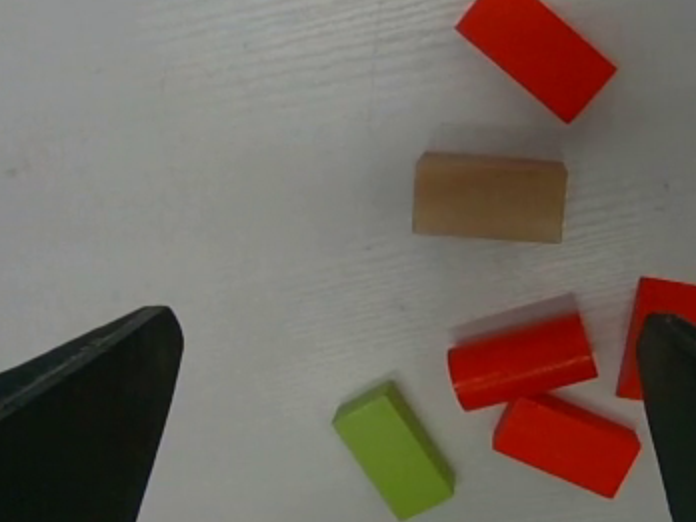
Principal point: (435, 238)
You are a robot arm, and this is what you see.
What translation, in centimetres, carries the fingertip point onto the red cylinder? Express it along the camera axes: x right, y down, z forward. (4.1, 2.5, 12.4)
